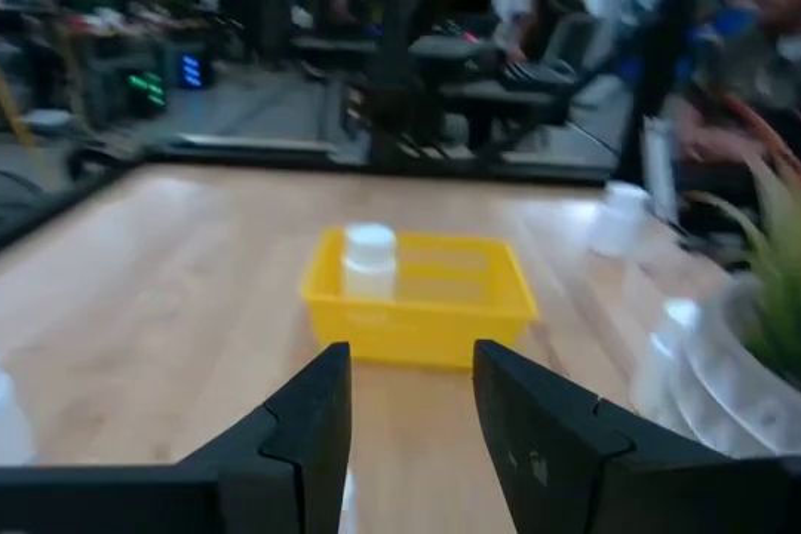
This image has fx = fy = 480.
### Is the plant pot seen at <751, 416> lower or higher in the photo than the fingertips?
lower

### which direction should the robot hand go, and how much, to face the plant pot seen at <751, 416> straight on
right by 0.112 meters, down by 0.038 meters

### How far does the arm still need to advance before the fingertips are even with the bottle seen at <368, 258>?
0.227 meters

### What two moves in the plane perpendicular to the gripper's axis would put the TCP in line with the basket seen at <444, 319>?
right by 0.041 meters, down by 0.079 meters

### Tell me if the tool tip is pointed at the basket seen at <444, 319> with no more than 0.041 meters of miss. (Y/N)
N

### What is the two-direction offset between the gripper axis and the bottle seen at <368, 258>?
left by 0.008 meters, down by 0.052 meters

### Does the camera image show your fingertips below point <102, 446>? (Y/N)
N

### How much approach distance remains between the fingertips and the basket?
0.184 meters

